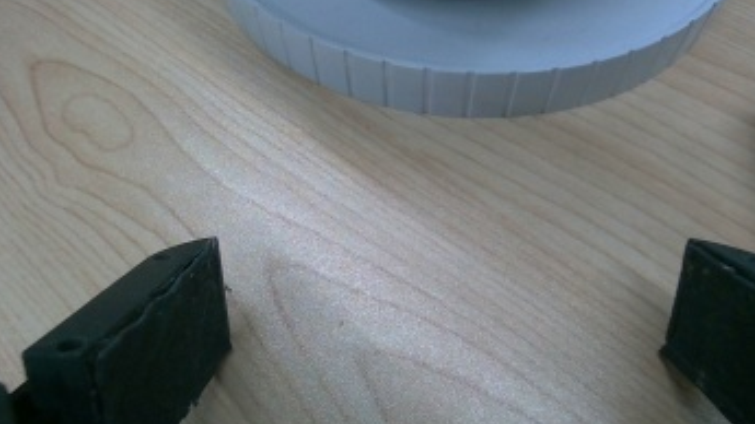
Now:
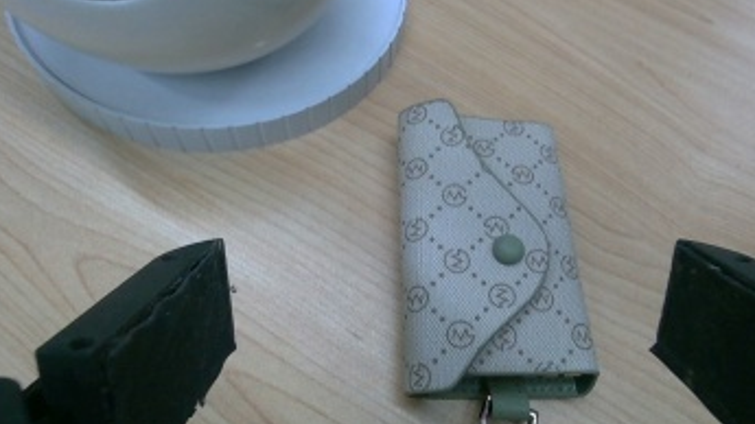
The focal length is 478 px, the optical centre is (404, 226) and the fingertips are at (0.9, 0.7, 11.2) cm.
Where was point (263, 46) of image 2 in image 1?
out of view
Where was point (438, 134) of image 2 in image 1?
out of view
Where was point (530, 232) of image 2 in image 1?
out of view
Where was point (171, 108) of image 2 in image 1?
[419, 44]
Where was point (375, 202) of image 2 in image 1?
[738, 211]
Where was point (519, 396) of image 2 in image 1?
out of view
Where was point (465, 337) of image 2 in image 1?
out of view
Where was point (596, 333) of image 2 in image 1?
out of view
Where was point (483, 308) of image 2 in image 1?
out of view
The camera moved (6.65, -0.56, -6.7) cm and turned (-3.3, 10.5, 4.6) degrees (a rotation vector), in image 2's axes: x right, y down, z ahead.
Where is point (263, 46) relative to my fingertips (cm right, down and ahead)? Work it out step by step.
Same point in image 1: out of view, so can't triangulate
Estimated depth ≈ 16.3 cm
Right of the camera = (x - centre x) * depth / focal length = (263 - 404) * 16.3 / 478 = -4.8 cm
Down from the camera = (y - centre y) * depth / focal length = (46 - 226) * 16.3 / 478 = -6.1 cm
From the fingertips = (right, down, depth) - fingertips = (-4.8, -6.1, 16.3) - (0.9, 0.7, 11.2) = (-5.7, -6.8, 5.1) cm
Would closing now pinch that exact spot? no
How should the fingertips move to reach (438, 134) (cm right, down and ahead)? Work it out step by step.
Same point in image 1: out of view, so can't triangulate
Estimated depth ≈ 17.6 cm
Right of the camera = (x - centre x) * depth / focal length = (438 - 404) * 17.6 / 478 = 1.3 cm
Down from the camera = (y - centre y) * depth / focal length = (134 - 226) * 17.6 / 478 = -3.4 cm
From the fingertips = (right, down, depth) - fingertips = (1.3, -3.4, 17.6) - (0.9, 0.7, 11.2) = (0.4, -4.1, 6.4) cm
Would closing now pinch that exact spot? no
